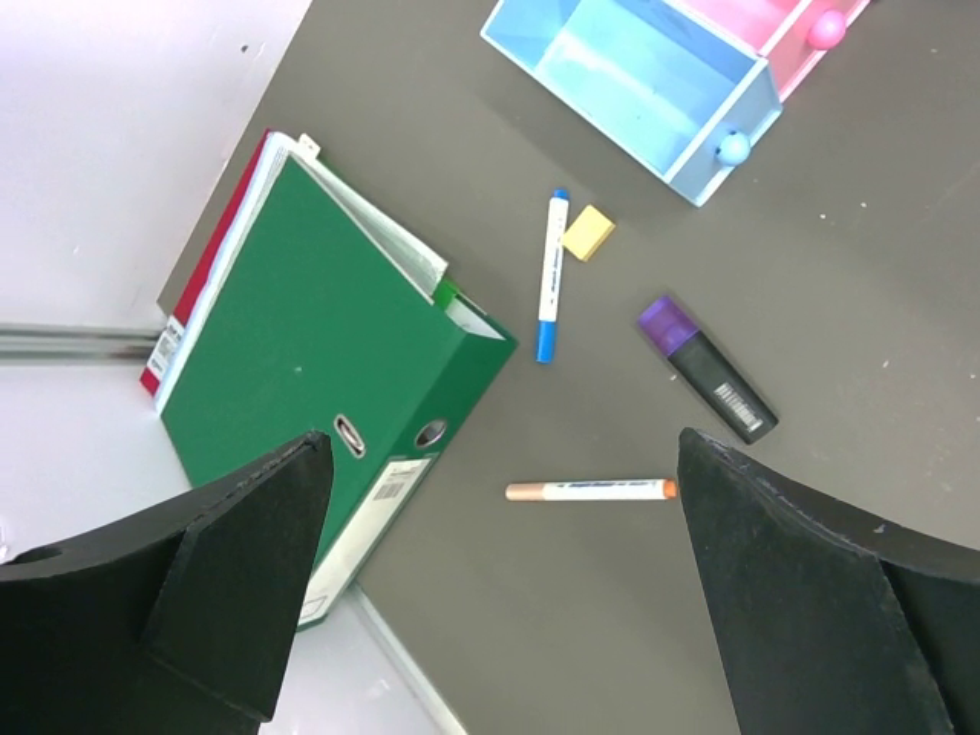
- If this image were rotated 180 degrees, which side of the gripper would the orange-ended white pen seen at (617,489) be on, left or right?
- left
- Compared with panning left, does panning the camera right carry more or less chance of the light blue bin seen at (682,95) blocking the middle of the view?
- more
